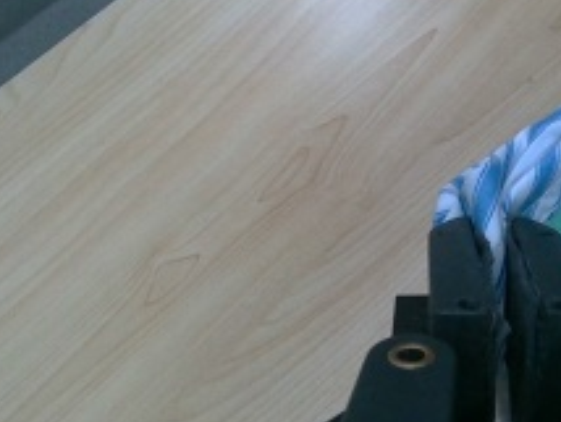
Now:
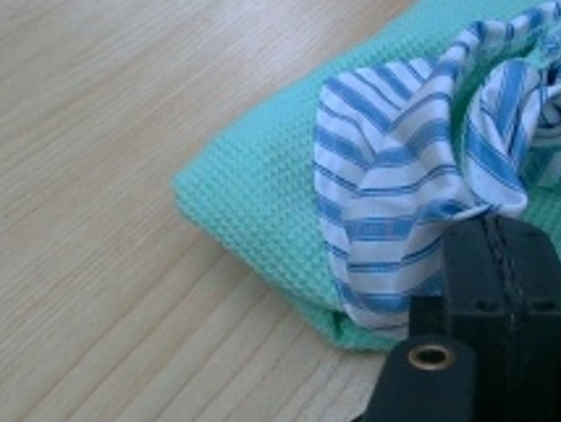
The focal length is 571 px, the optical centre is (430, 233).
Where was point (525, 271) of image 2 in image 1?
on the gripper
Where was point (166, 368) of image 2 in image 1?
out of view
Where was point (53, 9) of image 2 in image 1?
[295, 193]
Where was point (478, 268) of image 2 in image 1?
on the gripper
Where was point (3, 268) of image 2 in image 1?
out of view
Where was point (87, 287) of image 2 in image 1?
out of view
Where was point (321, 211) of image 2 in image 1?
out of view
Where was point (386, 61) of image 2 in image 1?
out of view
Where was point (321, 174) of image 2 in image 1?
out of view
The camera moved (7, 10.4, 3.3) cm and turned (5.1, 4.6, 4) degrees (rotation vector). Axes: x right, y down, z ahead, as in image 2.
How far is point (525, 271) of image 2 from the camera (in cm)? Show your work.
Match in image 1: it moves with the camera, so can't triangulate
Estimated depth ≈ 8.7 cm
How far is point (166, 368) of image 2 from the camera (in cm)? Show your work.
Match in image 1: out of view, so can't triangulate
Estimated depth ≈ 15.0 cm
